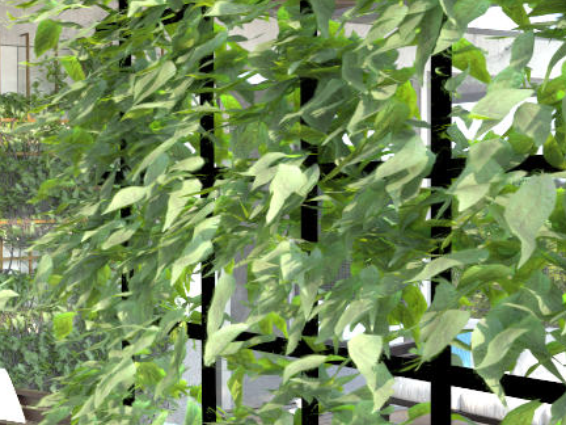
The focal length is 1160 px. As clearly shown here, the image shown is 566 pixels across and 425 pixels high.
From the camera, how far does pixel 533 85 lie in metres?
1.14

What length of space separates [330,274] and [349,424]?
0.53 ft

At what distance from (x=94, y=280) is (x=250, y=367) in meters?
0.38

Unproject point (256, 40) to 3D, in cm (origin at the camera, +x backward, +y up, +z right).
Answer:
(-832, 122, -20)

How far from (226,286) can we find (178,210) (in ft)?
0.48

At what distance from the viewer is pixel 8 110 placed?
22.4 ft

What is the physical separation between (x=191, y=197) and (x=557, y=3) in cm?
61

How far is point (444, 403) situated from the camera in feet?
3.85

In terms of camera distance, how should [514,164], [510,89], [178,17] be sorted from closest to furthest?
[510,89], [514,164], [178,17]

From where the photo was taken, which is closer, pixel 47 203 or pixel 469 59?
pixel 469 59

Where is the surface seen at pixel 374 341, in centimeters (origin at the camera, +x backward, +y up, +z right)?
(-107, -12, 8)

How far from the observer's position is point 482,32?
9800 millimetres

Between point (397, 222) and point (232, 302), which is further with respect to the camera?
point (232, 302)

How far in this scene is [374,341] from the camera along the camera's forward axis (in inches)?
42.0

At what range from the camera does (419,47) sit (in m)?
1.18

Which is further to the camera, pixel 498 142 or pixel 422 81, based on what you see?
pixel 422 81

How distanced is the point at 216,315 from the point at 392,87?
1.03ft

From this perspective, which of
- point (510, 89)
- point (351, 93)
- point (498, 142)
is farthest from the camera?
point (351, 93)

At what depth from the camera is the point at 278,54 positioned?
137cm

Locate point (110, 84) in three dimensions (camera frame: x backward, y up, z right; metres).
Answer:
(-1.64, 0.18, -0.24)

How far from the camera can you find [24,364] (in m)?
7.03

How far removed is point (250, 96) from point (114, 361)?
0.38 meters

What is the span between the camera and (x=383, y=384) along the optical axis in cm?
117
